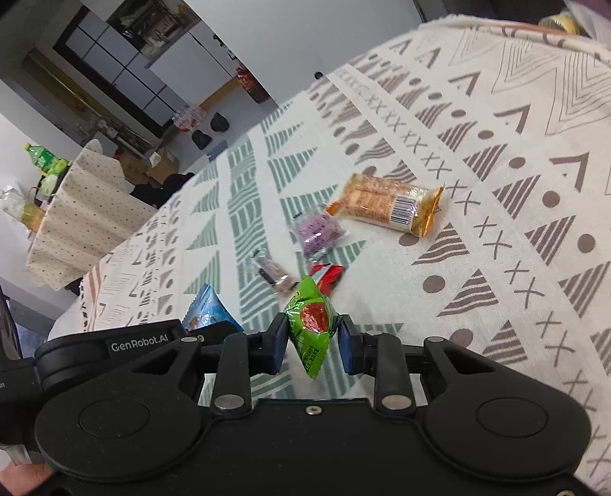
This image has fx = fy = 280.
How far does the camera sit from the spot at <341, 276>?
24.9 cm
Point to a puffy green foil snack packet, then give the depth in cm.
<312, 322>, 12.8 cm
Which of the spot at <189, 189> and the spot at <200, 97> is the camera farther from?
the spot at <200, 97>
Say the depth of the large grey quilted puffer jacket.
large grey quilted puffer jacket not visible
